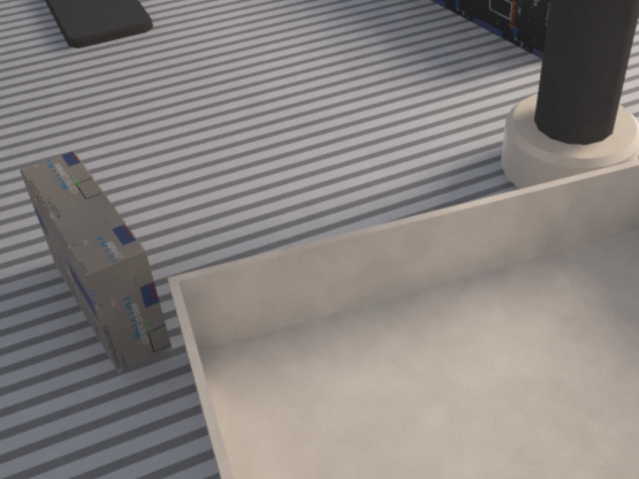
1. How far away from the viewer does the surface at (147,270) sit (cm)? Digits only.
38.2
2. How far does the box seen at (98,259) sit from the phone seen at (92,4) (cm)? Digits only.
39.4
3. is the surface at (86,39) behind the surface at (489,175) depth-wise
yes
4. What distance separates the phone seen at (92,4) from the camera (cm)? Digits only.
69.8
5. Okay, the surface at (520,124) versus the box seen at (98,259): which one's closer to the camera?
box seen at (98,259)
